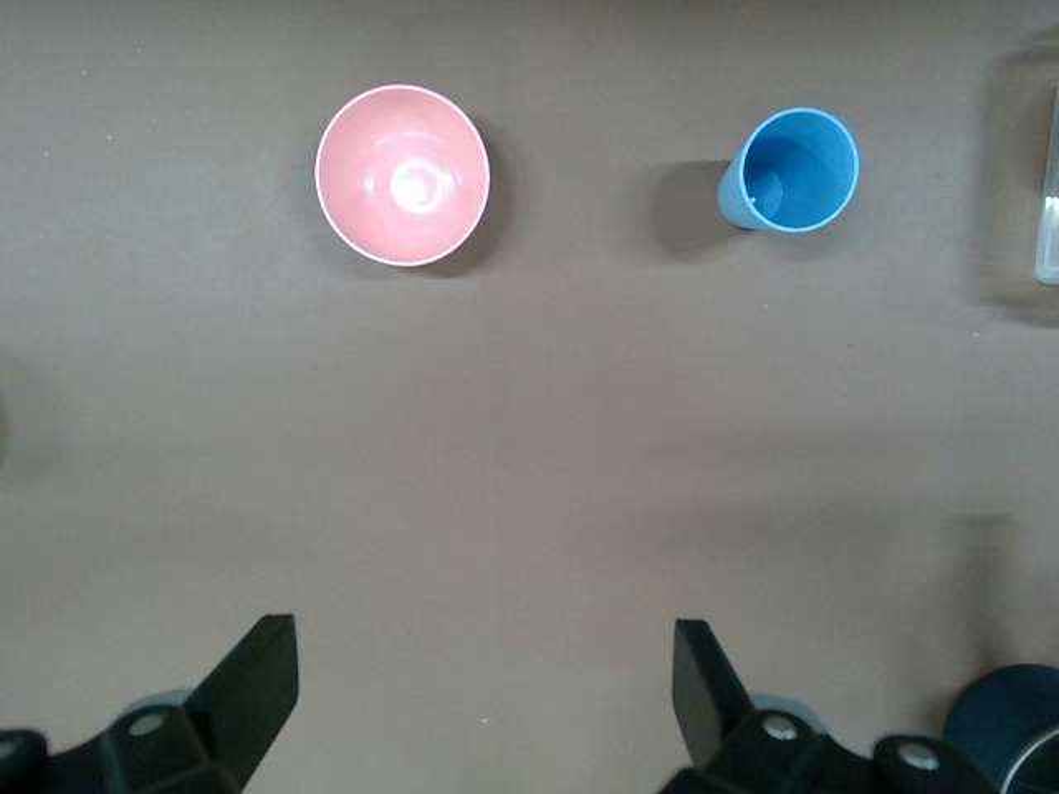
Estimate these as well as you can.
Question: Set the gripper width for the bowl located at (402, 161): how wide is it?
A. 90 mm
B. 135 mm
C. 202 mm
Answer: B.

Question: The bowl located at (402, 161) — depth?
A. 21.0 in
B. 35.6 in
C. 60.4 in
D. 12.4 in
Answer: A.

